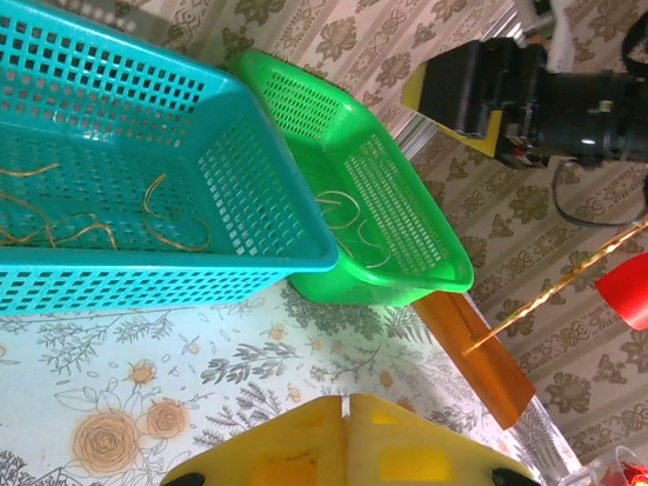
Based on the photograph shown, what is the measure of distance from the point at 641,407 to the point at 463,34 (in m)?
0.65

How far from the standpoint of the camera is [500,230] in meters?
0.80

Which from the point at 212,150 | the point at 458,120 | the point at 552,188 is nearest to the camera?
the point at 458,120

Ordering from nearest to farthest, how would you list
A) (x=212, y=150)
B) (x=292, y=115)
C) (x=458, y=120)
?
(x=458, y=120) < (x=212, y=150) < (x=292, y=115)

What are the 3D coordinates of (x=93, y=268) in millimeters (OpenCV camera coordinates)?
(-123, 14, 248)

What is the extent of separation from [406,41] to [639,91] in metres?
0.52

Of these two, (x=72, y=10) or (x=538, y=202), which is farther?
(x=538, y=202)

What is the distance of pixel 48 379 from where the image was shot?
11.73 inches

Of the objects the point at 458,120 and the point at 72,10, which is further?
the point at 72,10

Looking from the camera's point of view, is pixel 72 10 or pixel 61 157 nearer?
pixel 61 157

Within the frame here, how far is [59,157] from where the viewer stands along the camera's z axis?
418 mm

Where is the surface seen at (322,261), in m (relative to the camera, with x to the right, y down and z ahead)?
(-0.001, 0.016, 0.379)

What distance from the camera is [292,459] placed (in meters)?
0.07

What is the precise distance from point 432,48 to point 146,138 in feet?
1.69

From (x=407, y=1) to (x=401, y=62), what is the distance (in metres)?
0.11

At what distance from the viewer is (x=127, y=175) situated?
45.5 cm

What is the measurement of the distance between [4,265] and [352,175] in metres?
0.57

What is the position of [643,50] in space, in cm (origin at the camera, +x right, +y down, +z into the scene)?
(19.5, -11.8, 27.3)

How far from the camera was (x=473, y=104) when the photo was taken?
11.89 inches

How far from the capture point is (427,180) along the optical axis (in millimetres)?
907

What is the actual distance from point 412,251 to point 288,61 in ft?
1.07

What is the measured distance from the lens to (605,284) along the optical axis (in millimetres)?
595

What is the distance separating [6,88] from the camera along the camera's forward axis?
0.40 meters
